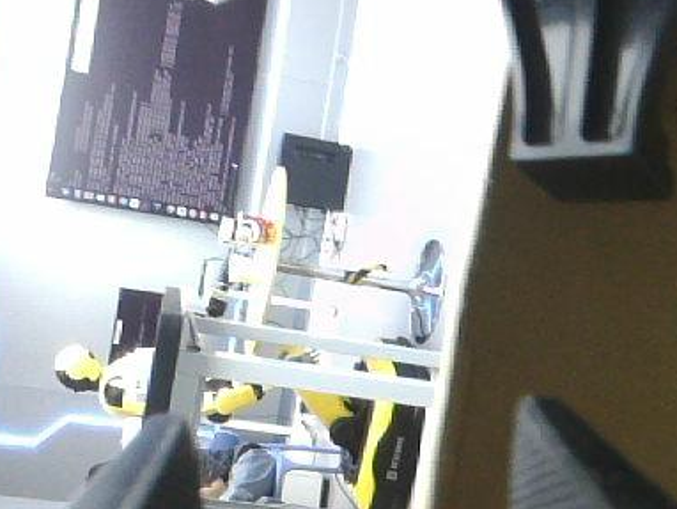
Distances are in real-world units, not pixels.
The distance separating the spot at [163, 272] and the spot at [75, 238] is roughly 0.64 metres.
The estimated distance from the spot at [7, 192] to the spot at [420, 270] is 3.33 metres.
The image puts the spot at [357, 9] at a depth of 6.22 metres.
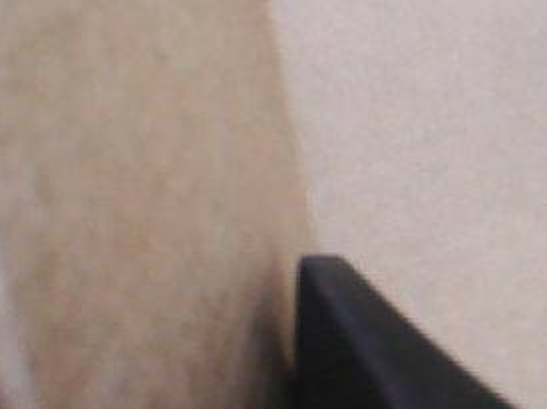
The distance separating the spot at [12, 396] and the spot at [289, 271] is roughly 0.07 metres.
The estimated distance from the spot at [289, 390] to the spot at [456, 380] is 0.04 metres.
The image puts the spot at [289, 271] at a depth of 0.14 metres.
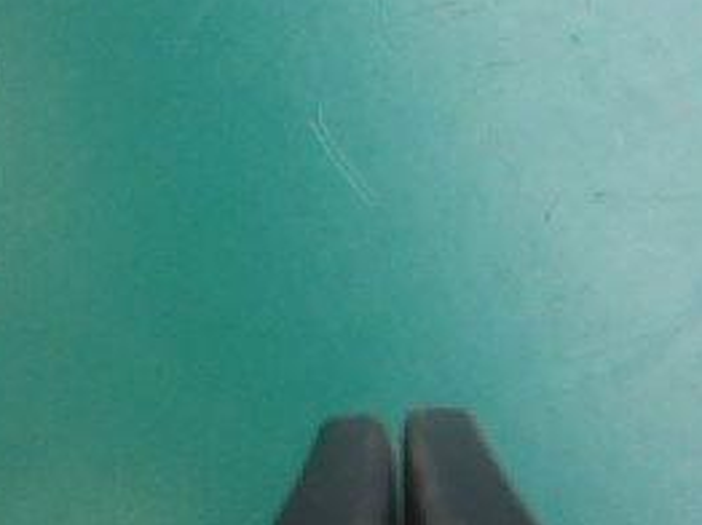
The distance separating the spot at [376, 17] and the spot at [636, 159] is roughly 0.05 metres.
The estimated distance from the spot at [266, 504] to the spot at [604, 518] is 0.05 metres.
The image puts the spot at [132, 143] at a depth of 0.22 metres.
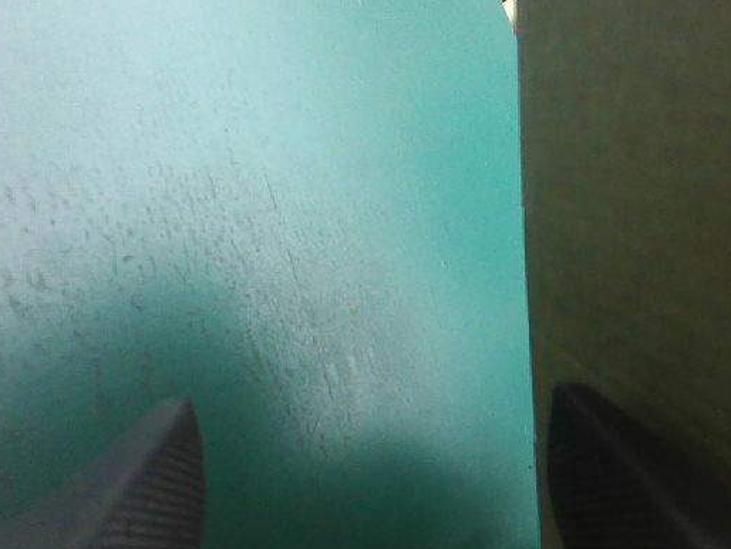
The distance separating the spot at [670, 526] and the spot at [142, 471] is roughly 0.06 metres.
The estimated distance from the spot at [93, 505] to the spot at [134, 464] is 0.01 metres.
The image puts the spot at [670, 526] at a depth of 0.08 metres.
